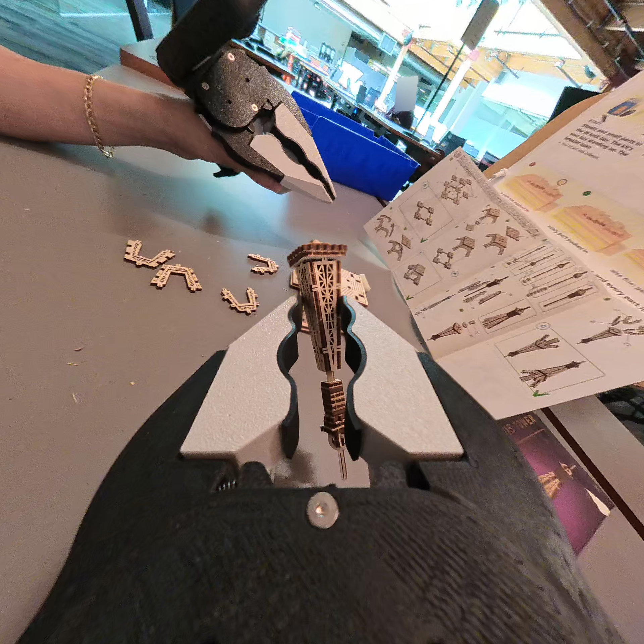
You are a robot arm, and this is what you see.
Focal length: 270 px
<question>Give me the depth of the surface at (431,371). Measure in cm.</question>
<answer>8.5</answer>
<question>Which has the larger distance to the camera, the surface at (181,229) or the surface at (491,6)?</question>
<answer>surface at (491,6)</answer>
<question>Distance, the surface at (181,229) to the surface at (236,270) (cm)?</question>
<answer>7.2</answer>
<question>Quick one: depth of the surface at (236,270) (cm)?</question>
<answer>26.3</answer>
<question>How far off is the surface at (491,6) from the surface at (302,255) (cm)?</question>
<answer>391.5</answer>
